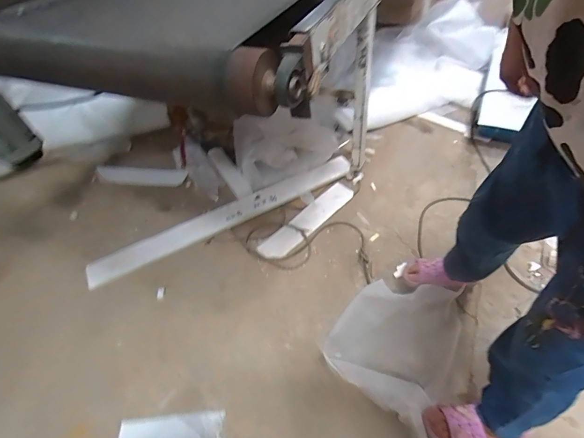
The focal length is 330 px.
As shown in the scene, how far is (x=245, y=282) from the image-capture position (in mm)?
1229

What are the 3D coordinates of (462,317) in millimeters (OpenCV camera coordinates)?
(546, 315, 1033)

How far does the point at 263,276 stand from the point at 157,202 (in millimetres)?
721

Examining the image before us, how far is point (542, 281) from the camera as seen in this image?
1068 mm

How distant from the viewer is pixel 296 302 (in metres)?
1.142

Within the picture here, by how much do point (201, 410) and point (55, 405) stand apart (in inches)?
16.35

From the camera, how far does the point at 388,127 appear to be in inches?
72.16

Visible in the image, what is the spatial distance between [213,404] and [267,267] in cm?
48.2

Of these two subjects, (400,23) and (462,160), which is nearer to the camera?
(462,160)

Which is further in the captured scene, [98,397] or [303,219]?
[303,219]

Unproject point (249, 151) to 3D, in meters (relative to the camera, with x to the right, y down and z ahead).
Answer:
(-0.195, -0.313, 1.546)

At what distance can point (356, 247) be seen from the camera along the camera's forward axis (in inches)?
50.65

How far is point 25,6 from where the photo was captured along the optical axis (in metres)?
1.095

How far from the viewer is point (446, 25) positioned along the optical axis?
210.4cm

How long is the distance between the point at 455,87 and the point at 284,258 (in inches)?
61.45

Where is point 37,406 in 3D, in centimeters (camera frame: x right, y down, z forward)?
(-71.3, 52.9, 94.9)

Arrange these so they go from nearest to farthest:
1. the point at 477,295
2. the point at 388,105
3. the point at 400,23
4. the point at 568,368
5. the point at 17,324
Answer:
1. the point at 568,368
2. the point at 477,295
3. the point at 17,324
4. the point at 388,105
5. the point at 400,23

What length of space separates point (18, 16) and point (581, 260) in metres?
1.592

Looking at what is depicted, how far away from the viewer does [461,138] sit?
5.594 feet

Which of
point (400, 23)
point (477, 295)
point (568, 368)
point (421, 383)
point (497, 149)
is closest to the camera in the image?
point (568, 368)

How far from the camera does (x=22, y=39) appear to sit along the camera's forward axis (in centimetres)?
92.7

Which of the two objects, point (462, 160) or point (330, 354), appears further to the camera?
point (462, 160)

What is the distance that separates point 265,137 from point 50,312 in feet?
3.619
